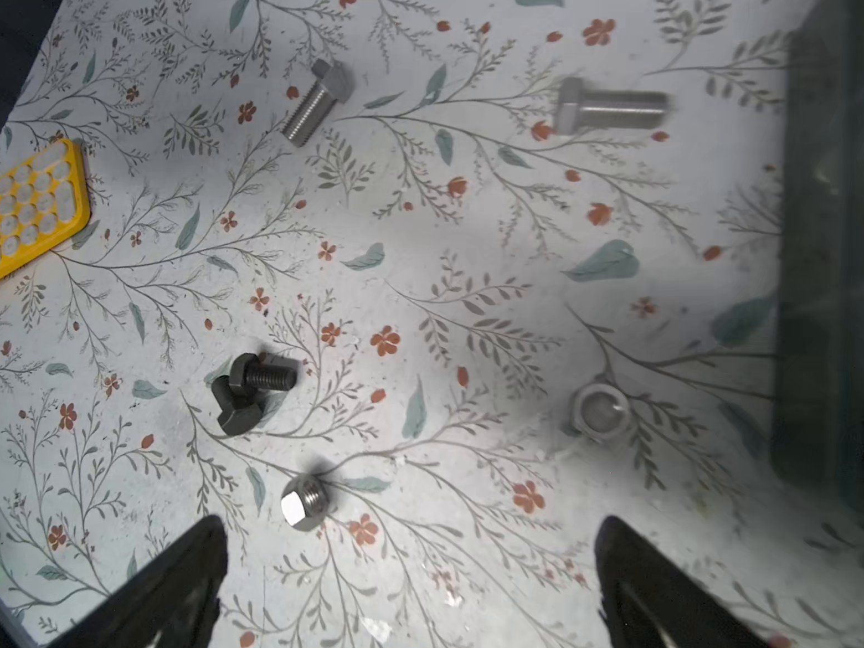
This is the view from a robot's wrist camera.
Input: Sweeping your eyes across this photo in one direction, from which side, left or right, should you start so that the silver nut located at 303,504 is seen before the silver screw located at 625,109?
Output: left
Input: From the camera's viewpoint, on which side of the silver nut located at 303,504 is the silver screw located at 625,109 located: right or left?
Output: right
